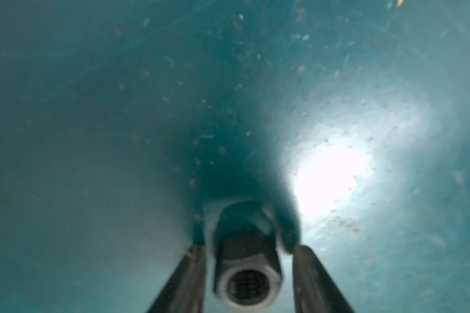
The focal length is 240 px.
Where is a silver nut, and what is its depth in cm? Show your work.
Position in the image: (248, 275)
Edges: (215, 271), (281, 271)
Apparent size = 281 - 215 = 66 px
Actual size: about 2.3 cm
Depth = focal length * actual size / apparent size = 240 * 2.3 / 66 = 8.4 cm
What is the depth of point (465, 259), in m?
0.106
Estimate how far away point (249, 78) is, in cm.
7.5
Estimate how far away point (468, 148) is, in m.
0.088
